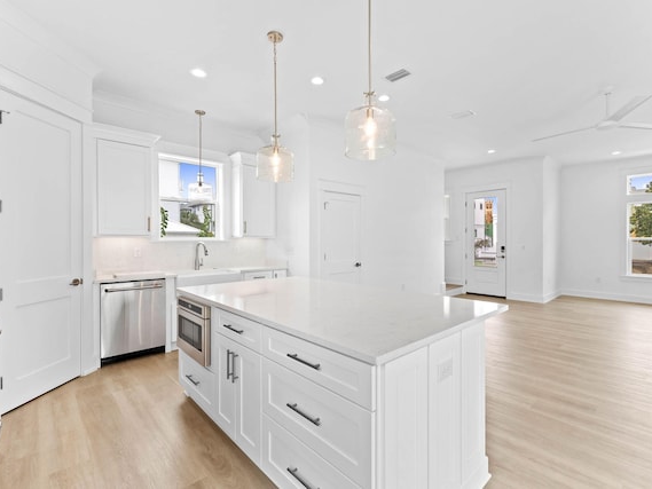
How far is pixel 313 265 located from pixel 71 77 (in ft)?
10.3

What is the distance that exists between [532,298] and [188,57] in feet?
23.4

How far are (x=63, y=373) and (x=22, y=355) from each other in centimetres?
43

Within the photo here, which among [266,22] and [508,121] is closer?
[266,22]

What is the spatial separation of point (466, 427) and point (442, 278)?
5.60m

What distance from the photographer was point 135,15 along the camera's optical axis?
101 inches

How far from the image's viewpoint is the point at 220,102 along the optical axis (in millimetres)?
4117

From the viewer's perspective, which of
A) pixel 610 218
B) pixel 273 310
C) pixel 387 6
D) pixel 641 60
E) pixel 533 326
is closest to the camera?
pixel 273 310

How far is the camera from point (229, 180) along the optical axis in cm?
491

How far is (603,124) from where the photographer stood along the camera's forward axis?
376cm

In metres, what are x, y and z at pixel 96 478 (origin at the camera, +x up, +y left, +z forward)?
(-1.27, 1.24, 1.87)

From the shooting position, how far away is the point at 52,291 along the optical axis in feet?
9.79

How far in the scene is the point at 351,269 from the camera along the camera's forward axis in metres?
5.08

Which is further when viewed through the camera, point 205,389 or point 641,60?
point 641,60

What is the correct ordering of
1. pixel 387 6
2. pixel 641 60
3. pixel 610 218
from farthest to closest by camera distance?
pixel 610 218, pixel 641 60, pixel 387 6

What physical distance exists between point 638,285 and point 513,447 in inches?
267

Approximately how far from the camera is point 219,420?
2.20 m

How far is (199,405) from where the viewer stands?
2.52 m

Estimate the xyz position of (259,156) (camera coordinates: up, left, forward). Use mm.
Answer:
(694, 518, 2667)

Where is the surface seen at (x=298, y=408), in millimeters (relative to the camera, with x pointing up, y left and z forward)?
(-736, 120, 1509)

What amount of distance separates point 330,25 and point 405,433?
2786mm

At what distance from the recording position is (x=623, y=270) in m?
6.57

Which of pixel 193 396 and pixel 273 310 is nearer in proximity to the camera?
pixel 273 310
